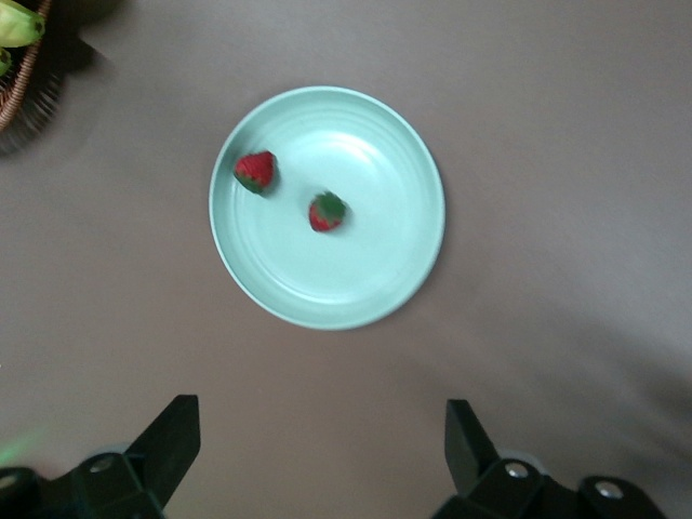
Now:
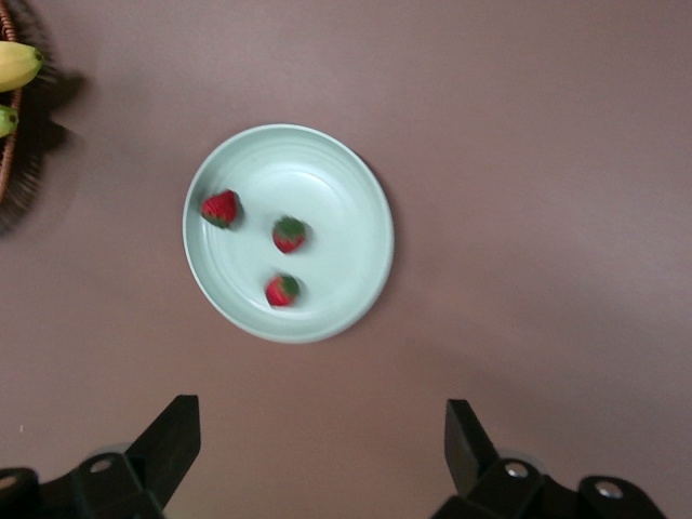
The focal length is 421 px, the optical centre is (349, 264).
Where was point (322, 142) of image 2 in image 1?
[384, 116]
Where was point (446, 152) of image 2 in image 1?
[516, 151]
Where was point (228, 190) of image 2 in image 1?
[267, 152]
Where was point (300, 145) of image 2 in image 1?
[357, 115]
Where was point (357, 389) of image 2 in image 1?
[368, 387]
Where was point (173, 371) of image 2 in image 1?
[173, 335]
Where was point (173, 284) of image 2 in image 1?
[188, 243]
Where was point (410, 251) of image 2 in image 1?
[455, 252]
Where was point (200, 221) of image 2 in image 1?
[231, 180]
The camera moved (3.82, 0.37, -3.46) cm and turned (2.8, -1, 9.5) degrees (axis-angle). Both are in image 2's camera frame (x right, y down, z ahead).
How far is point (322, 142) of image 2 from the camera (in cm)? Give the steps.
Match in image 1: (384, 116)
Lens distortion: small
Without the rotation = (384, 116) rotated by (-2.8, 1, -9.5) degrees = (368, 134)
Parallax in x = 368 - 322 = 46 px
Pixels from centre = 368 - 349 = 19 px
Depth = (focal length * move right - pixels from centre * move ahead) / parallax = (421 * 3.82 - 19 * (-3.46)) / 46 = (1608.22 - (-65.74)) / 46 = 1673.96 / 46 = 36.4 cm
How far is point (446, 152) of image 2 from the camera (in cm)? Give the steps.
Match in image 1: (516, 151)
Lens distortion: small
Without the rotation = (516, 151) rotated by (-2.8, 1, -9.5) degrees = (503, 146)
Parallax in x = 503 - 446 = 57 px
Pixels from centre = 503 - 349 = 154 px
Depth = (focal length * move right - pixels from centre * move ahead) / parallax = (421 * 3.82 - 154 * (-3.46)) / 57 = (1608.22 - (-532.84)) / 57 = 2141.06 / 57 = 37.6 cm
